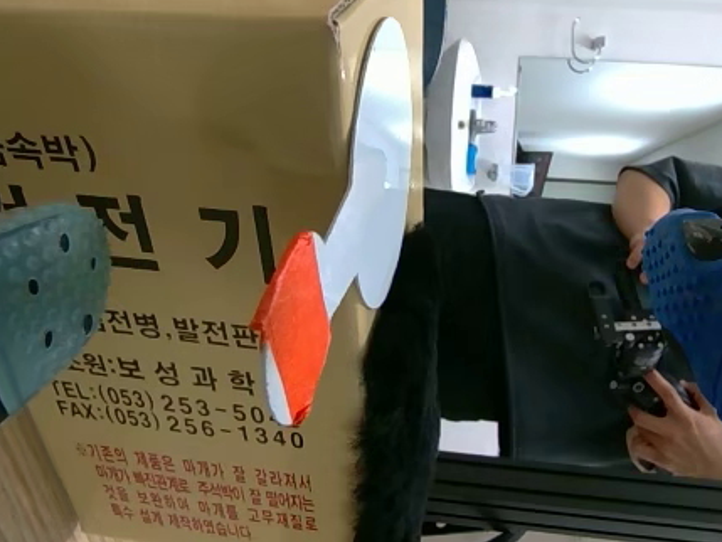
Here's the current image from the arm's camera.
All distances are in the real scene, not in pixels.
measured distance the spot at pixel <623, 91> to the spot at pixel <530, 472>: 2.305 meters
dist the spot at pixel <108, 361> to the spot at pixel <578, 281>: 0.966 meters
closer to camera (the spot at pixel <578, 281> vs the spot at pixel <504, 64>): the spot at pixel <578, 281>
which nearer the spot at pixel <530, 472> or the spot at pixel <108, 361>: the spot at pixel <108, 361>
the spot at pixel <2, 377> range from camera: 0.094 meters
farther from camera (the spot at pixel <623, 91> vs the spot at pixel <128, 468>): the spot at pixel <623, 91>
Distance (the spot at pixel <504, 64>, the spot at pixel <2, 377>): 2.736 meters
